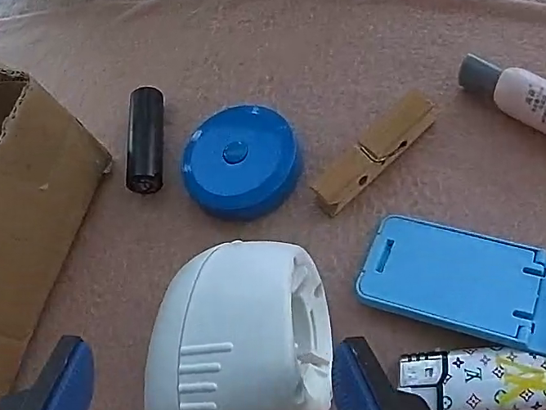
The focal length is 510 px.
Operator: Trading the positions of the black cylinder at pixel 147,99 and the white charger, which of them, the black cylinder at pixel 147,99 or the white charger, moves to the left?
Robot: the white charger
Operator: Would the black cylinder at pixel 147,99 need a longer hook than the white charger to pull it in to the camera?
Robot: yes
Operator: Split the photo with one vertical cut so the white charger and the black cylinder at pixel 147,99 land in different parts: is the black cylinder at pixel 147,99 in the right or left part?
Robot: left
